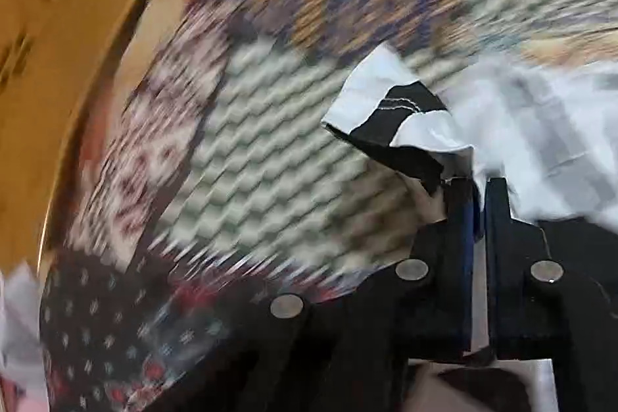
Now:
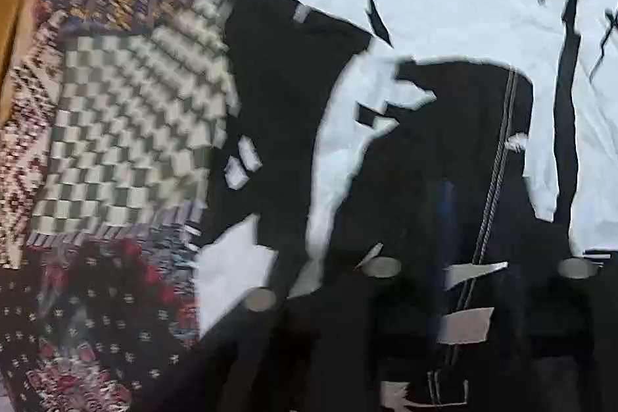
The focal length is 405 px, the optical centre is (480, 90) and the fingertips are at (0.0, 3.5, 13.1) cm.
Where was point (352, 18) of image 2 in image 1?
[589, 130]
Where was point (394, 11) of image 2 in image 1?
out of view
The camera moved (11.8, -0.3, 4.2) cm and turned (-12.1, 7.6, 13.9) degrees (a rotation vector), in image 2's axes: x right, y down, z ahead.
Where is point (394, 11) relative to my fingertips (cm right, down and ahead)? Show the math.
In image 1: out of view, so can't triangulate
Estimated depth ≈ 24.2 cm
Right of the camera ≈ -5.3 cm
Down from the camera ≈ -4.8 cm
From the fingertips = (right, down, depth) - fingertips = (-5.3, -4.8, 24.2) - (0.0, 3.5, 13.1) = (-5.3, -8.3, 11.1) cm
If I closed now, would that point be between the fingertips? no
